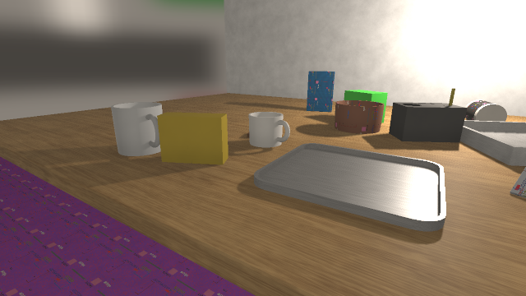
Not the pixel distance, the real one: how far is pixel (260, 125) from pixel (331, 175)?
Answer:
19.8 centimetres
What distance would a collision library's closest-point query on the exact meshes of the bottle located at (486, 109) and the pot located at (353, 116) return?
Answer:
26.6 centimetres
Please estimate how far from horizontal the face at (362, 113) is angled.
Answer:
89°
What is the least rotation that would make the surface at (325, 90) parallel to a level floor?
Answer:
90°
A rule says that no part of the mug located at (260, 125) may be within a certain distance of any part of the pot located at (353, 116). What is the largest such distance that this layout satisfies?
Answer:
19.3 centimetres
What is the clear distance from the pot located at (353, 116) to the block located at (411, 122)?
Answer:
2.1 centimetres
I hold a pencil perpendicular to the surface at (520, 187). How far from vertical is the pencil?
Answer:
39°
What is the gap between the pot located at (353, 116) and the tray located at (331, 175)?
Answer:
18.0 centimetres
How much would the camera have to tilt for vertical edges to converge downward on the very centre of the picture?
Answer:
73°
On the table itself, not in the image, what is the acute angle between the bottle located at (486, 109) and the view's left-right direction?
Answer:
70°
